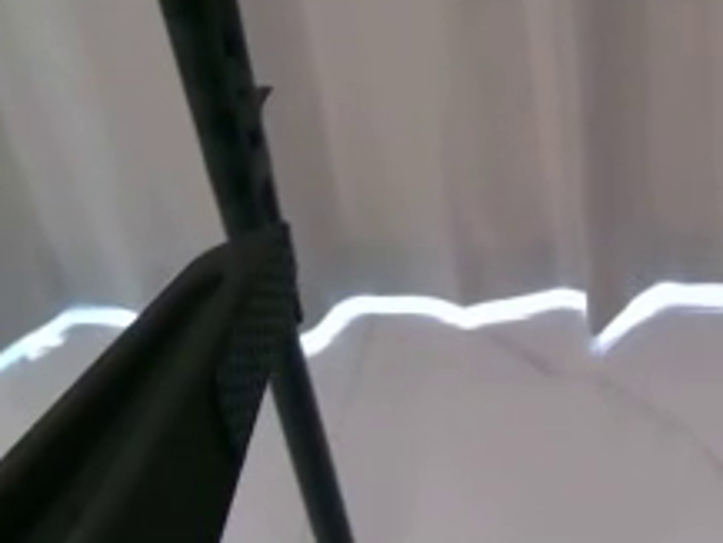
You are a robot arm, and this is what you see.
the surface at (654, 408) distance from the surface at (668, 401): 0.02 metres.
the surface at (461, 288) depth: 1.45 metres.
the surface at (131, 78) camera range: 1.38 metres.
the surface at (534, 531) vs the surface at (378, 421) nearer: The surface at (534, 531).
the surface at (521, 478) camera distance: 1.18 metres.
